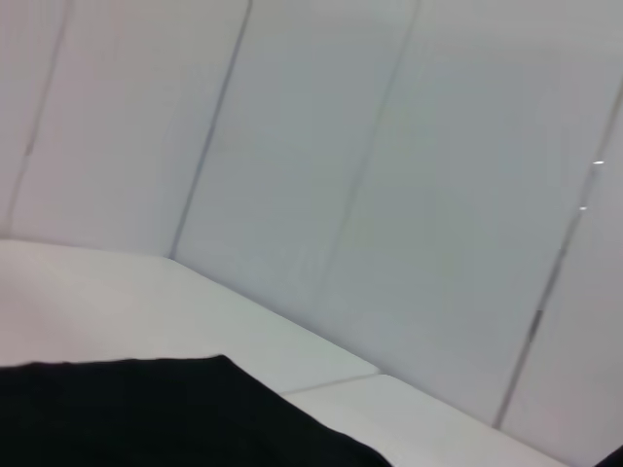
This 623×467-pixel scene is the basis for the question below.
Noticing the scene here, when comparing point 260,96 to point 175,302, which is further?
point 260,96

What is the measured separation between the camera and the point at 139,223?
1.264 m

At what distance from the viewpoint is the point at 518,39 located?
3.298 feet

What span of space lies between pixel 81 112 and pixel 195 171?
1.030 ft

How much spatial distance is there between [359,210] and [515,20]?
424 mm

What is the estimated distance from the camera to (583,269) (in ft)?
2.908

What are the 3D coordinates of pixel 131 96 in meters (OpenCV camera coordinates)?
(-0.333, -0.270, 1.149)

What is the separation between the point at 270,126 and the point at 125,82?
30.3 centimetres

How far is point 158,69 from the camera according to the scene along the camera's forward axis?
1.177 metres

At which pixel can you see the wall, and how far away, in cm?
[389,146], 112.0 cm

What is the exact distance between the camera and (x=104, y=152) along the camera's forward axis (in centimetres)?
114.2

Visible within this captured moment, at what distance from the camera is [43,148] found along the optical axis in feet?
3.425

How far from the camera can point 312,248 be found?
46.81 inches

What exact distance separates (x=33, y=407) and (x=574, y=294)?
738 millimetres

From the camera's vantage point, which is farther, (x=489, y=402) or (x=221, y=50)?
(x=221, y=50)

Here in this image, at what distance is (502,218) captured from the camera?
96.0cm

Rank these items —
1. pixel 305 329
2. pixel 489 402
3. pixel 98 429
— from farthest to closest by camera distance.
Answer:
pixel 305 329 > pixel 489 402 > pixel 98 429

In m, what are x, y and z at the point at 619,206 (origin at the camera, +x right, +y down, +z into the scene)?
(0.455, -0.044, 0.867)
